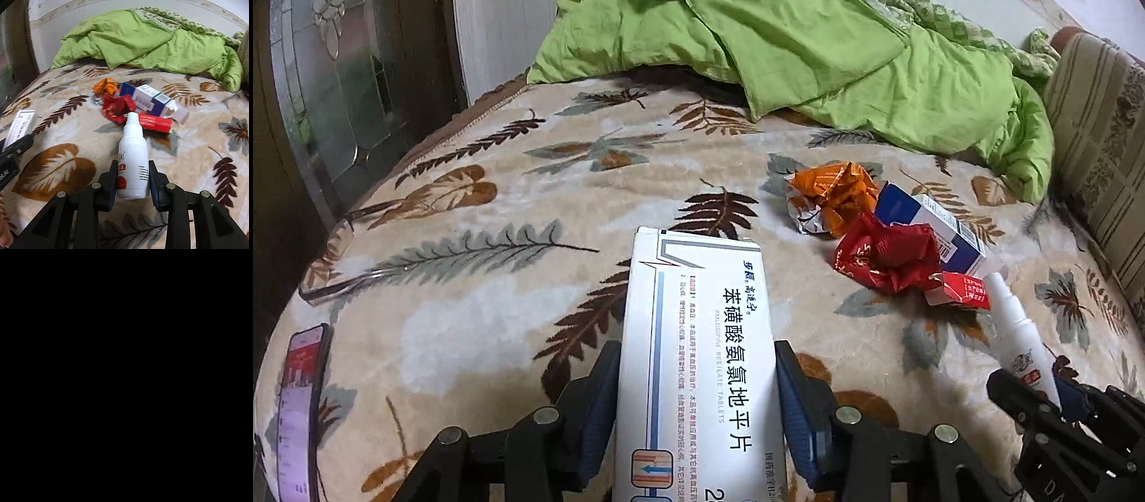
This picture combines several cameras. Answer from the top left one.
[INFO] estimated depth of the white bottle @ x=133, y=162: 9.6 cm
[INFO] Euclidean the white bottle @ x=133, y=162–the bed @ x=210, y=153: 16.8 cm
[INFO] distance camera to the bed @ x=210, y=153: 16.8 cm
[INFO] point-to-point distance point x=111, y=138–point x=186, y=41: 56.9 cm
